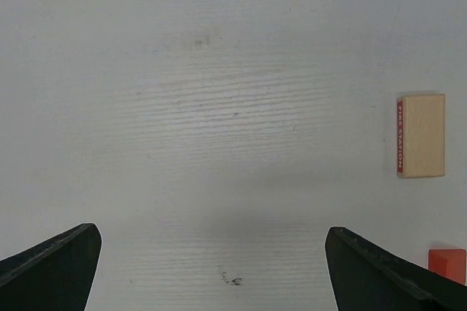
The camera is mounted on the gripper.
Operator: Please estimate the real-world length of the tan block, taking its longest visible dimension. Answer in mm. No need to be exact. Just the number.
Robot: 58
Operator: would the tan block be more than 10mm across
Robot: yes
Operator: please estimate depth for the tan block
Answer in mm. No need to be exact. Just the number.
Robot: 274
